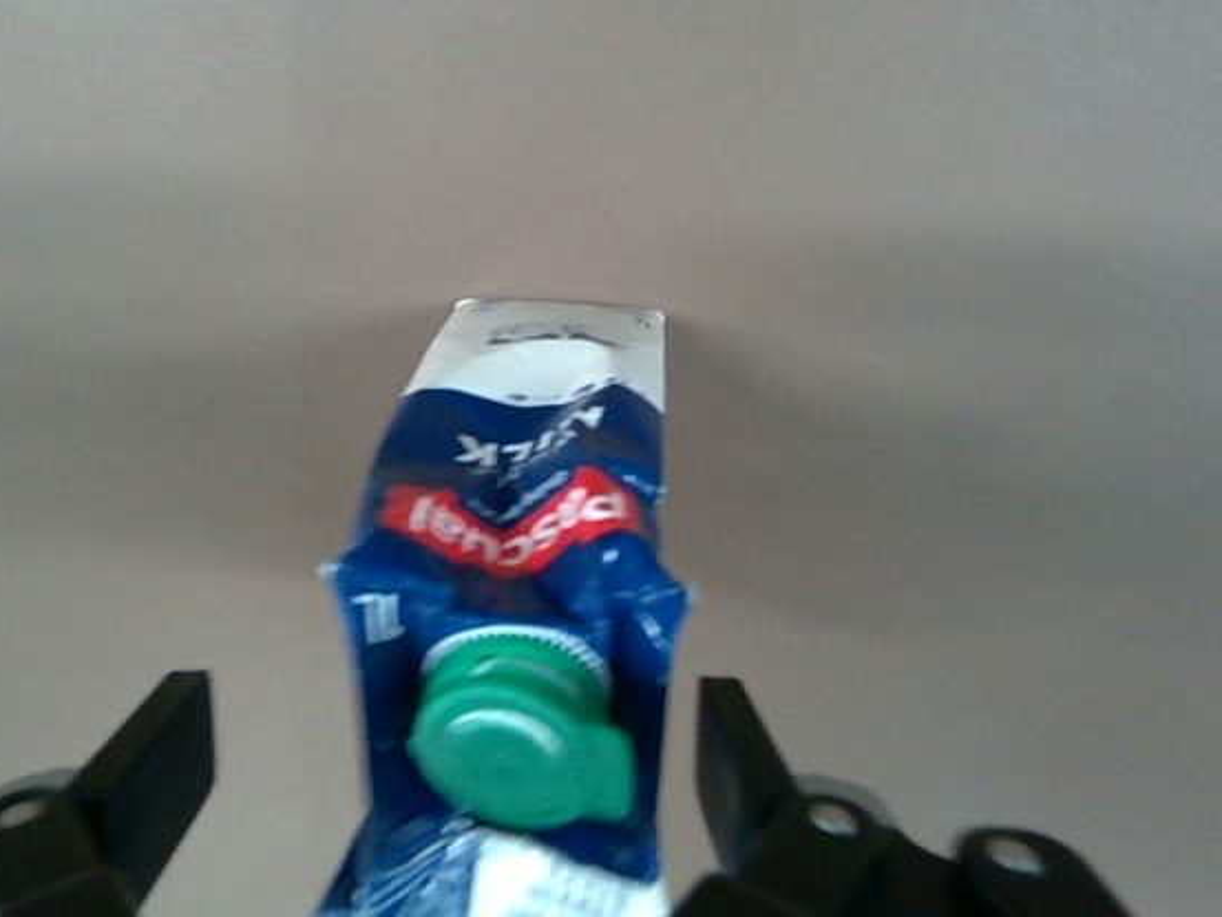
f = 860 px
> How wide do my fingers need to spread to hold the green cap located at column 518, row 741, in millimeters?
30 millimeters
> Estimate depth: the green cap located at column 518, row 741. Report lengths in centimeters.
12.6 centimeters
